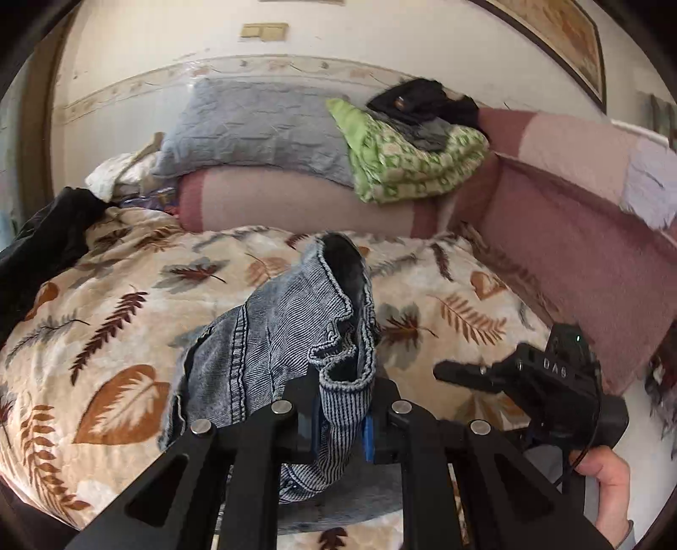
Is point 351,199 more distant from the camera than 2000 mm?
No
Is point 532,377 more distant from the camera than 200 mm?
No
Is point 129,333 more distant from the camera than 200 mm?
Yes
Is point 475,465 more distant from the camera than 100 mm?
No
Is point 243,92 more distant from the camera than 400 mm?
Yes
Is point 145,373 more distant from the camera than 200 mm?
Yes
